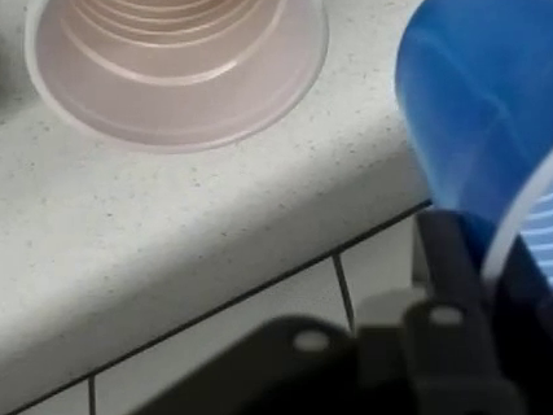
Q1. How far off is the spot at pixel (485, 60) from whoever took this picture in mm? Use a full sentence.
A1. The photo places the spot at pixel (485, 60) at a depth of 173mm.

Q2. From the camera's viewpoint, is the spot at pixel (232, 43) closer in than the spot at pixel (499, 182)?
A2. nope

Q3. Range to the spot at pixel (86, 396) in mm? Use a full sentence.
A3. As far as I can tell, the spot at pixel (86, 396) is 677mm from the camera.

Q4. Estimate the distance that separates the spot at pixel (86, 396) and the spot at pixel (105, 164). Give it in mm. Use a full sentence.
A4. distance from the spot at pixel (86, 396) to the spot at pixel (105, 164) is roughly 229mm

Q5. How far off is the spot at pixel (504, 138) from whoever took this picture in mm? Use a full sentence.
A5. Looking through the camera, the spot at pixel (504, 138) is about 154mm away.

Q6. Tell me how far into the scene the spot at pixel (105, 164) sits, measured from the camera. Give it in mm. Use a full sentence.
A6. Looking through the camera, the spot at pixel (105, 164) is about 515mm away.

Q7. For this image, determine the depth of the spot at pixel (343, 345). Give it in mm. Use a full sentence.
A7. The camera depth at the spot at pixel (343, 345) is 122mm.

